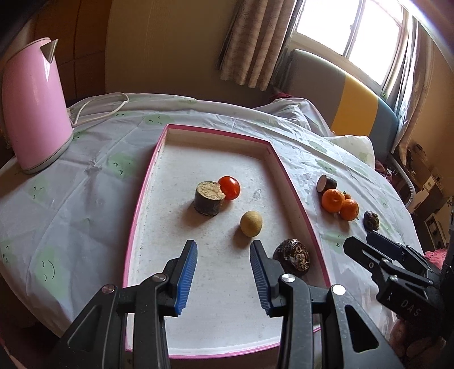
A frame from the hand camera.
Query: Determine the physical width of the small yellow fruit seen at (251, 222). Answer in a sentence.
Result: The physical width of the small yellow fruit seen at (251, 222) comes out to 2.3 cm.
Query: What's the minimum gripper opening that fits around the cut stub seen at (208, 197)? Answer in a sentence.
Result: Side to side, the width of the cut stub seen at (208, 197) is about 3.1 cm.
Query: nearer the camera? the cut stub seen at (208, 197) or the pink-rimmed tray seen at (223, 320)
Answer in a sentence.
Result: Of the pink-rimmed tray seen at (223, 320) and the cut stub seen at (208, 197), the one nearer the lens is the pink-rimmed tray.
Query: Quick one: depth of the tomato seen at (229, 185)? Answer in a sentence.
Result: From the viewpoint of this photo, the tomato seen at (229, 185) is 20.7 cm away.
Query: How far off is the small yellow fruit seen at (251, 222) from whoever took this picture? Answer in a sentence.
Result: In this image, the depth of the small yellow fruit seen at (251, 222) is roughly 18.0 cm.
